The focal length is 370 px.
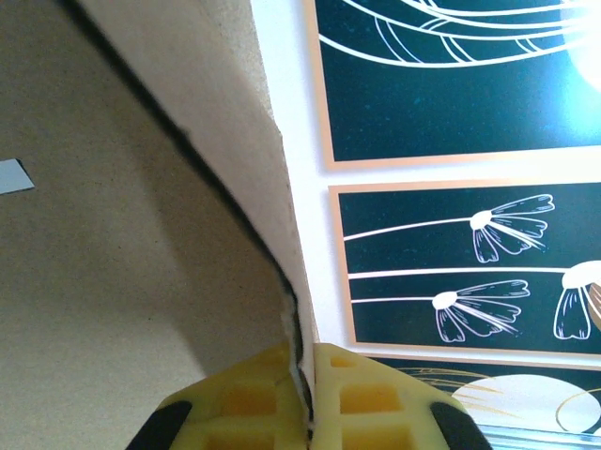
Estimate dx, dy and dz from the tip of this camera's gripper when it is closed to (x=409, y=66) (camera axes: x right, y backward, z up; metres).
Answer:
(0.102, -0.250, 0.184)

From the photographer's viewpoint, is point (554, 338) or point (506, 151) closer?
point (506, 151)

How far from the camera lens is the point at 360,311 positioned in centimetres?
57.7

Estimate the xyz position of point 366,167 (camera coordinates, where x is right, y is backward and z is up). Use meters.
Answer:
(0.076, -0.418, 0.067)

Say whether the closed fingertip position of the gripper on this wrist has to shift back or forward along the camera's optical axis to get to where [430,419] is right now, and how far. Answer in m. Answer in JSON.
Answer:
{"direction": "back", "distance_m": 0.034}

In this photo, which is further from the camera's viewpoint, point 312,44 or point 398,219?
point 398,219

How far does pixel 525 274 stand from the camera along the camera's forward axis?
18.77 inches

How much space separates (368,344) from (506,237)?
0.964ft

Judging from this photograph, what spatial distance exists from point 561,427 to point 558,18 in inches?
28.79

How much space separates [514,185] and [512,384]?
1.367 feet

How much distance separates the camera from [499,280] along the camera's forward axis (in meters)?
0.491

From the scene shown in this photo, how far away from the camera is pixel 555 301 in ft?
1.634

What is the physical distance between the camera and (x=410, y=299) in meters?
0.542

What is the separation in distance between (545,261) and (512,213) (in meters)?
0.091

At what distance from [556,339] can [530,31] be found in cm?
44.7

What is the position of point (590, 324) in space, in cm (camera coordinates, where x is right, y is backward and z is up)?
(40.7, -51.3, -13.7)

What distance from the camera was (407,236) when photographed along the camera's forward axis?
0.470 m

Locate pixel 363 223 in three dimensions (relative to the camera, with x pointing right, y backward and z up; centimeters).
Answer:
(8.2, -46.8, 0.4)

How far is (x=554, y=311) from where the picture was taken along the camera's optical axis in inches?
20.06

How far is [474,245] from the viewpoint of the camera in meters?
0.461

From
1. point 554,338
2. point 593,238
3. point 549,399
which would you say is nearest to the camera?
point 593,238

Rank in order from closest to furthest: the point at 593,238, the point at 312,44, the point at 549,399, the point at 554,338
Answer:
the point at 312,44 → the point at 593,238 → the point at 554,338 → the point at 549,399

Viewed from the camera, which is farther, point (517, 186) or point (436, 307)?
point (436, 307)

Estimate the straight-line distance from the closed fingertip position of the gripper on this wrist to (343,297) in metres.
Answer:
0.479

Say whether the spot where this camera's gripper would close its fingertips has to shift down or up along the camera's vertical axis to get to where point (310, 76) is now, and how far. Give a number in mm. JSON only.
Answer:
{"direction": "up", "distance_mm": 182}

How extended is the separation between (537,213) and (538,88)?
14.7cm

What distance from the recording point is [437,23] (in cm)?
31.9
